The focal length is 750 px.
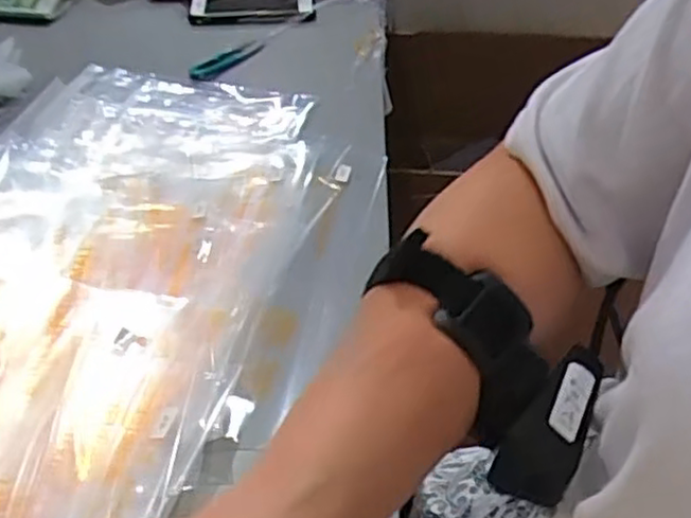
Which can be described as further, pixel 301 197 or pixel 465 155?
pixel 465 155

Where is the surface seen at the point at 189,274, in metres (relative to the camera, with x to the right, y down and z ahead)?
(-0.104, 0.011, 0.505)

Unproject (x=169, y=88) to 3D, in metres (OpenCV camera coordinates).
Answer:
(-0.159, -0.154, 0.679)

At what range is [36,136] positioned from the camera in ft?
1.919

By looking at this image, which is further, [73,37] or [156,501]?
[73,37]

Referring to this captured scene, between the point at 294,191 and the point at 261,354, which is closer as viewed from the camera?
the point at 261,354

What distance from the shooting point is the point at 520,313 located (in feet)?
1.007

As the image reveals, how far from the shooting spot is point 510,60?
44.66 inches

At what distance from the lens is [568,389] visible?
316mm

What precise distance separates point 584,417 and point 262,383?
0.198 meters

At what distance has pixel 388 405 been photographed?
0.880ft

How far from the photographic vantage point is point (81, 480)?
0.389 metres

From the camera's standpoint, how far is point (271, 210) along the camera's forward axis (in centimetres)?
56.4

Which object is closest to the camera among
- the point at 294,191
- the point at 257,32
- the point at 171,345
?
the point at 171,345

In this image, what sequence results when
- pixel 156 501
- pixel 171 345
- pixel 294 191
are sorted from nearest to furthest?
1. pixel 156 501
2. pixel 171 345
3. pixel 294 191

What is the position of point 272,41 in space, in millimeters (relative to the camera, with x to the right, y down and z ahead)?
(-75, -224, 778)

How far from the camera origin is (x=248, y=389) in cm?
43.6

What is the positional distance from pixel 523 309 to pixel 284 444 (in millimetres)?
113

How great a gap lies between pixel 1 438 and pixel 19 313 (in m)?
0.090

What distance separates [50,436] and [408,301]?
228 millimetres

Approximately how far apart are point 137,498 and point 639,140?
28.9cm

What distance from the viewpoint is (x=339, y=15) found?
32.32 inches

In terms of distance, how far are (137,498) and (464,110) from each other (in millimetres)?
935
